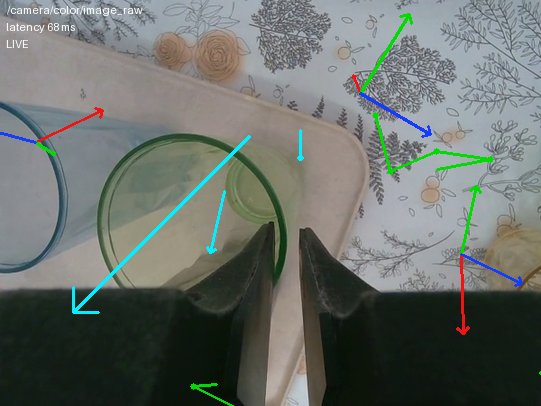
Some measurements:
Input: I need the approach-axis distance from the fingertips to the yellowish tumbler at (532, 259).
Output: Approximately 13 mm.
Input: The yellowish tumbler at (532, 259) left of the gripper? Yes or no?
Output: No.
